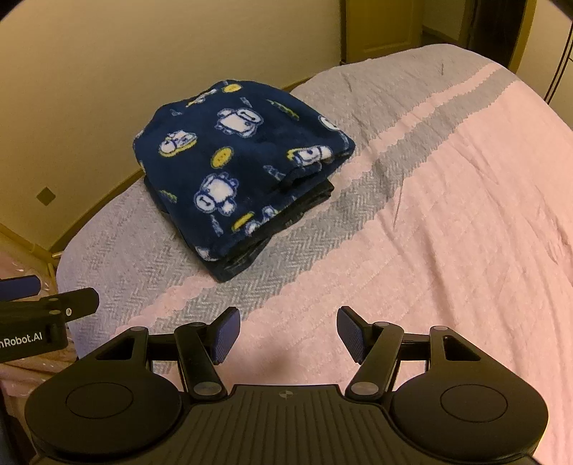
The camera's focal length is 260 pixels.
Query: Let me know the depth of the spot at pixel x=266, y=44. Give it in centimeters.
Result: 108.9 cm
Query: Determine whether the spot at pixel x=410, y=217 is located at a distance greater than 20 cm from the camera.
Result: yes
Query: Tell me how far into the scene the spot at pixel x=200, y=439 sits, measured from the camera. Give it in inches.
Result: 1.6 in
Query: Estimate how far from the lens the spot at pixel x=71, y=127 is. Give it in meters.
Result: 0.828 m
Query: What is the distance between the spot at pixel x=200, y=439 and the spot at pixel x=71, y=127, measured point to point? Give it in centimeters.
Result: 135.2 cm
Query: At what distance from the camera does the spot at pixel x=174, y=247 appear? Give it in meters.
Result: 0.392 m
